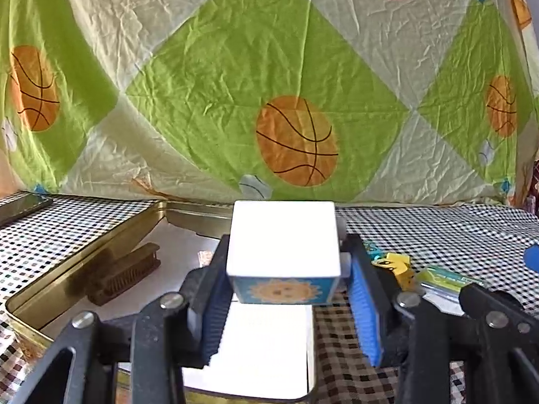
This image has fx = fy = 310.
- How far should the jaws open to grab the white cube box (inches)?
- The white cube box: about 1.5 in.
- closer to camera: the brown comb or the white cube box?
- The white cube box, by the look of it.
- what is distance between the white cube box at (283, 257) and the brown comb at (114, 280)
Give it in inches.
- approx 8.2 in
